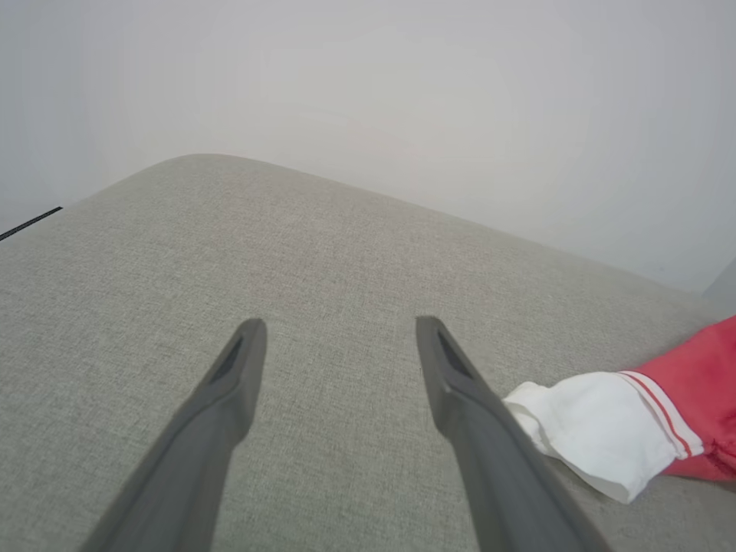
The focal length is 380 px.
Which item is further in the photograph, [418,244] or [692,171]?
[692,171]

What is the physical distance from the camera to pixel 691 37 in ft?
1.62

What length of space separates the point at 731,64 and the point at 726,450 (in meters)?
0.57

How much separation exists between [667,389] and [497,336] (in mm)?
103

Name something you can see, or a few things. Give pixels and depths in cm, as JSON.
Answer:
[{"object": "sleeve", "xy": [593, 429], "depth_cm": 20.7}]

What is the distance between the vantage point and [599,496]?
0.696ft

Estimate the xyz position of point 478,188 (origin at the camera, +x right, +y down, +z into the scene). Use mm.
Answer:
(192, -153, 668)

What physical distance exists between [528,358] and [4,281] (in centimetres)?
36.3

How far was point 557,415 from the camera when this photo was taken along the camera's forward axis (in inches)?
8.12

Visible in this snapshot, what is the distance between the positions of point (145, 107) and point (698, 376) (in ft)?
2.73

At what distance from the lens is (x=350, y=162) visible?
0.67 m

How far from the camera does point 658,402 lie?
22.1cm

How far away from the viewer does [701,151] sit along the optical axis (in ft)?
1.91

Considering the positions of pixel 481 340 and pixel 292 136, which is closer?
pixel 481 340

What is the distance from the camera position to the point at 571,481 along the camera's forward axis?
21.2 cm

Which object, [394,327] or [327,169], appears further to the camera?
[327,169]

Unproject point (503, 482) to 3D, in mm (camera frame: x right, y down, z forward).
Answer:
(22, 34, 63)

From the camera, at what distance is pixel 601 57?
52.6 centimetres
